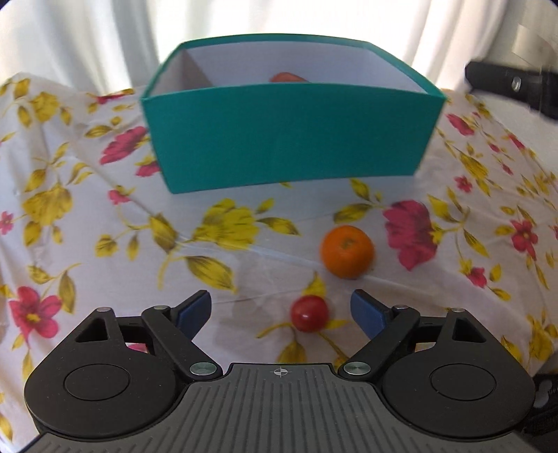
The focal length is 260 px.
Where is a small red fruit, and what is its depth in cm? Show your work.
Location: (309, 313)
Edges: (289, 313), (329, 313)
Span in pixels = 329 - 289 = 40 px
True span ≈ 2.7 cm
Depth = focal length * true span / span in pixels = 260 * 2.7 / 40 = 17.6 cm
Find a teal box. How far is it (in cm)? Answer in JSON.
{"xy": [286, 146], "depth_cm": 22.4}
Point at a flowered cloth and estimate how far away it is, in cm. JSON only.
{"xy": [105, 216], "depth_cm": 22.2}
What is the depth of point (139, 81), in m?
0.385
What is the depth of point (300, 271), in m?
0.205
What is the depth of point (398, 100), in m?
0.194
